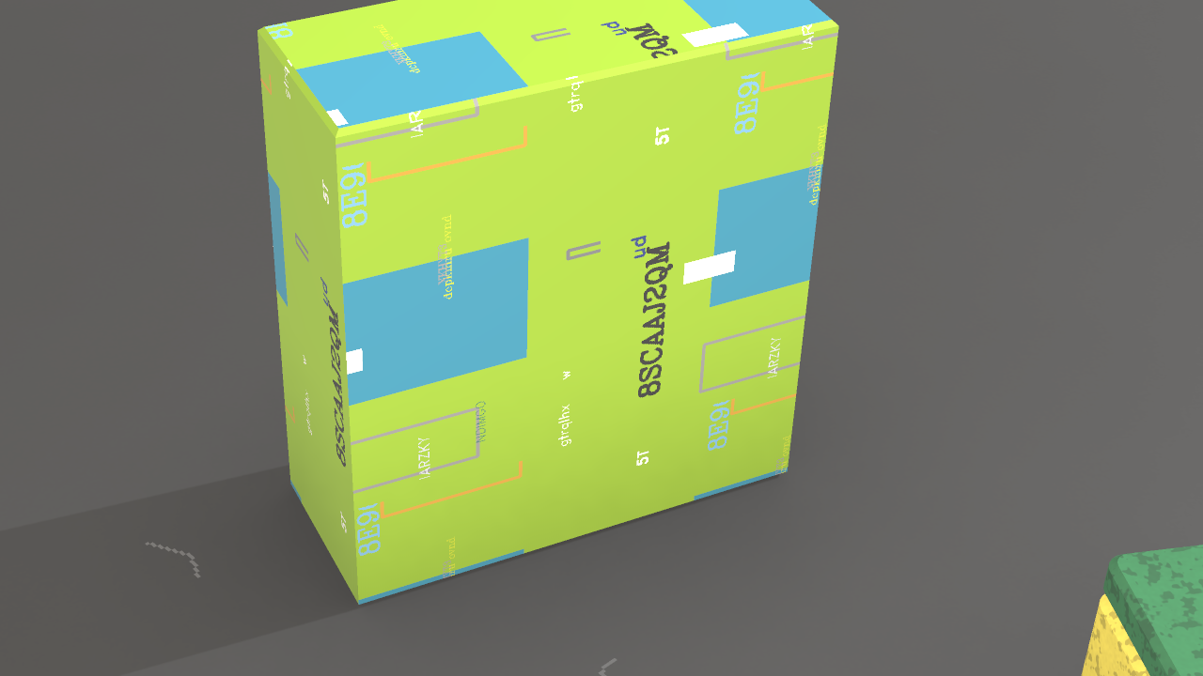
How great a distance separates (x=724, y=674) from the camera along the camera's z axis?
1.031 ft

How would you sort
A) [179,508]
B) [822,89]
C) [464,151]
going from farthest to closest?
[179,508] > [822,89] > [464,151]

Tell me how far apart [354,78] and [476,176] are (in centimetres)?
2.1

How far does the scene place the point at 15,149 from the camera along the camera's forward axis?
422mm

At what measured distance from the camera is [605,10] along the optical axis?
0.299 metres

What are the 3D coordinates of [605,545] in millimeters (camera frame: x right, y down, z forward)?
(1, 33, 336)

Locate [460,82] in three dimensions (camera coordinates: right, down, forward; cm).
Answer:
(-1.9, -3.4, 28.2)

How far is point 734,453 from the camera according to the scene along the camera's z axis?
1.122 feet

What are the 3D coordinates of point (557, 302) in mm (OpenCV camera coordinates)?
(-6, -5, 305)

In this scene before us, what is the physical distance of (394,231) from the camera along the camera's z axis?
284mm

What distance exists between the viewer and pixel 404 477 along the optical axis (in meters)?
0.311

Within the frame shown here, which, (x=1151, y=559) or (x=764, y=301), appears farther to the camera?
(x=764, y=301)

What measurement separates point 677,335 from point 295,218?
6.1cm

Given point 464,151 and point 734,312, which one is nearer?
point 464,151

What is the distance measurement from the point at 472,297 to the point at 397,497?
35mm

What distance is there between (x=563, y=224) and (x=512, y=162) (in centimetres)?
1.5

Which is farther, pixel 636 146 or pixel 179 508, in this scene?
pixel 179 508

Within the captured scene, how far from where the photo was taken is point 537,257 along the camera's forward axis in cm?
29.9

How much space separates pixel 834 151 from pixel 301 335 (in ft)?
0.509

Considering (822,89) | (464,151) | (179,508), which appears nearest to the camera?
(464,151)

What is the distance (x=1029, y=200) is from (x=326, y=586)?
0.564 feet

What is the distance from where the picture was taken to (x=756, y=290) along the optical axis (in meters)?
0.323

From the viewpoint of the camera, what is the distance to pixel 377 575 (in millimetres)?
320
